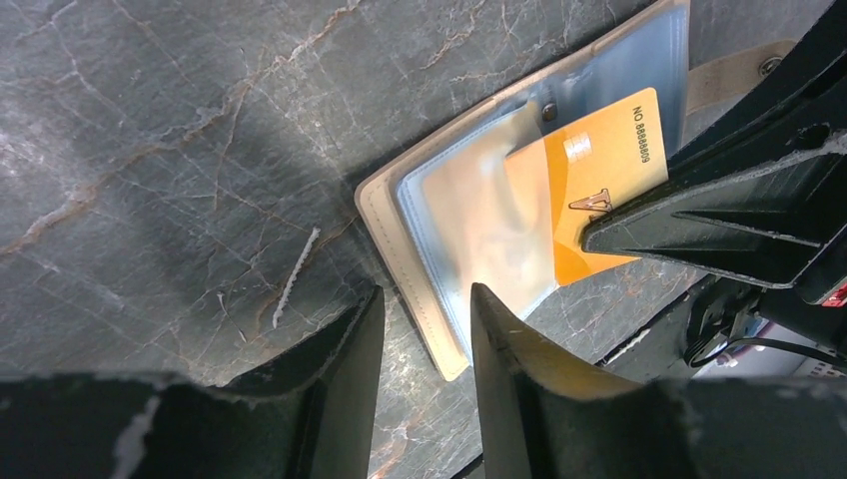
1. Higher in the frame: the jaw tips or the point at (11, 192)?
the point at (11, 192)
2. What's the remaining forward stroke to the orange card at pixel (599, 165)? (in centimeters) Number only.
4.1
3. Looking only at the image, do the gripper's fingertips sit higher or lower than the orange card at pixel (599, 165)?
lower
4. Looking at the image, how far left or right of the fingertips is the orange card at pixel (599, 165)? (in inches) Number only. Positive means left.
-2.5
